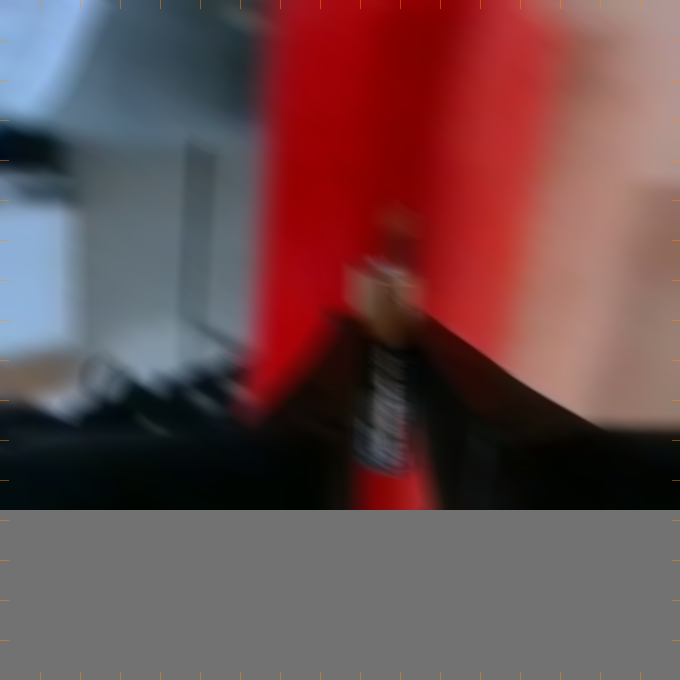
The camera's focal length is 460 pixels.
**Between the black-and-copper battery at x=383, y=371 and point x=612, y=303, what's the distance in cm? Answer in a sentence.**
Taking depth into account, the black-and-copper battery at x=383, y=371 and point x=612, y=303 are 16.7 cm apart.

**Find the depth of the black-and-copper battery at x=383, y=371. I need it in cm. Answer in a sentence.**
From the viewpoint of this photo, the black-and-copper battery at x=383, y=371 is 9.8 cm away.

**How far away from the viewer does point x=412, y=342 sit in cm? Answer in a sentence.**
The distance between the lens and point x=412, y=342 is 9.3 cm.

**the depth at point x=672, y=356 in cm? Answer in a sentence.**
Point x=672, y=356 sits 19.9 cm from the camera.

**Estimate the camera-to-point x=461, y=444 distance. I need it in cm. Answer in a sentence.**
The camera sees point x=461, y=444 at a depth of 6.6 cm.

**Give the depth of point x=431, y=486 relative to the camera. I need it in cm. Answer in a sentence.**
Point x=431, y=486 sits 8.2 cm from the camera.

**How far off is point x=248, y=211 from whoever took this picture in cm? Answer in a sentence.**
In camera coordinates, point x=248, y=211 has a depth of 135.2 cm.

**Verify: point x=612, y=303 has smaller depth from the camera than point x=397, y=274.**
No.

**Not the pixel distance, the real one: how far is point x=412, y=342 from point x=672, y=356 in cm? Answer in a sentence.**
Point x=672, y=356 lies at a distance from point x=412, y=342 of about 17.2 cm.

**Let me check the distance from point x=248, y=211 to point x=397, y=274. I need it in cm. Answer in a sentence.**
As the crow flies, point x=248, y=211 to point x=397, y=274 is 128.8 cm.

